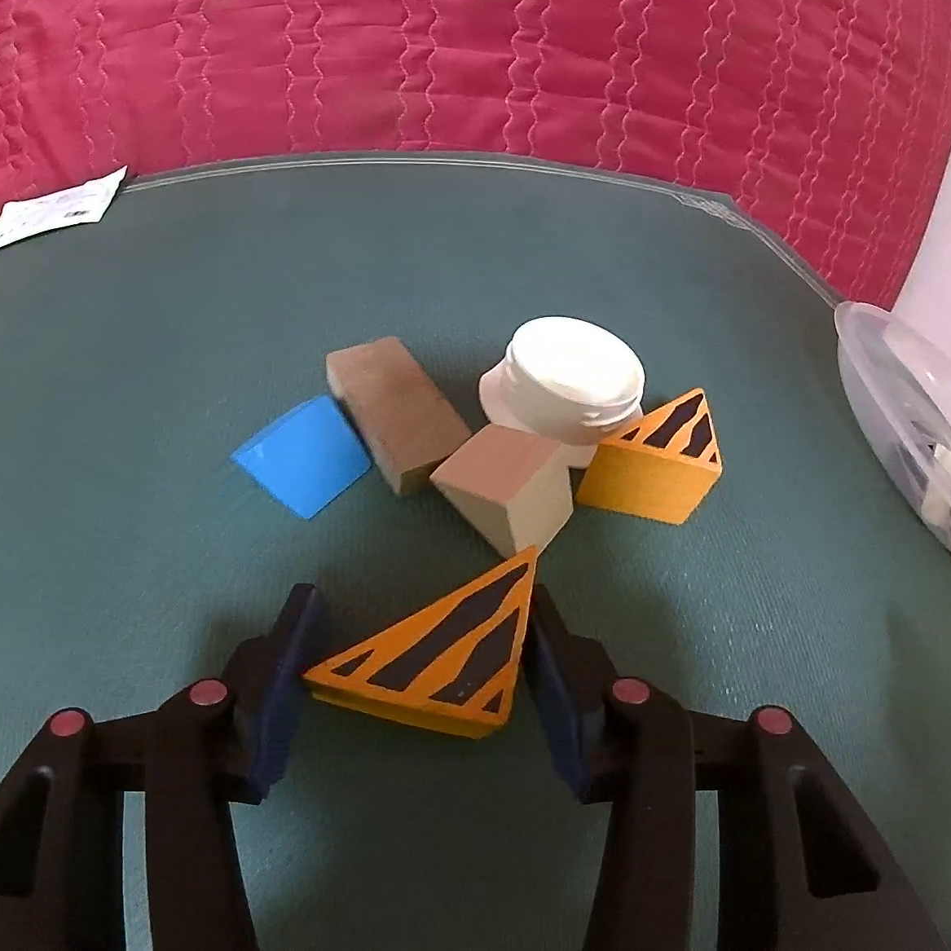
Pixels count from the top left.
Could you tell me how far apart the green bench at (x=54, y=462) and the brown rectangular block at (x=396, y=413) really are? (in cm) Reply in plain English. The distance is about 13.2cm.
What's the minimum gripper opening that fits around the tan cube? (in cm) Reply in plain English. It's about 3.8cm across.
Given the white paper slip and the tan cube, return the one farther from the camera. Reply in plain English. The more distant is the white paper slip.
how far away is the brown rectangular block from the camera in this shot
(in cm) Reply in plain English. 15.8cm from the camera.
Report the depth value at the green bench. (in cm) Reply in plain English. About 15.3cm from the camera.
